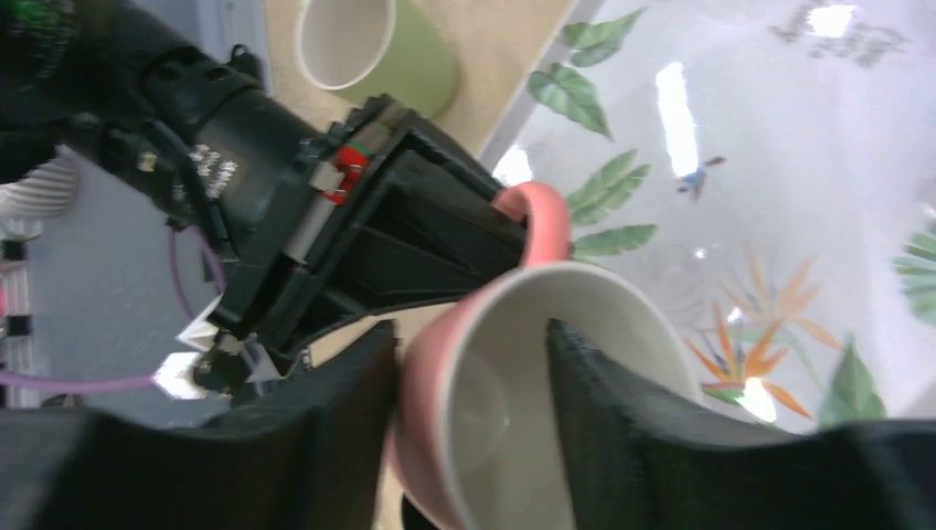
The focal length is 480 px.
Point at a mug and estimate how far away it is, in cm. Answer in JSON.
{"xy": [404, 71], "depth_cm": 31.8}
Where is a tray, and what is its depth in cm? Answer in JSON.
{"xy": [723, 122], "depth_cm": 29.1}
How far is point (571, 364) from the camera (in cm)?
11.0
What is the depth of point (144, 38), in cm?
15.4
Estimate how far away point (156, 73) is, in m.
0.153
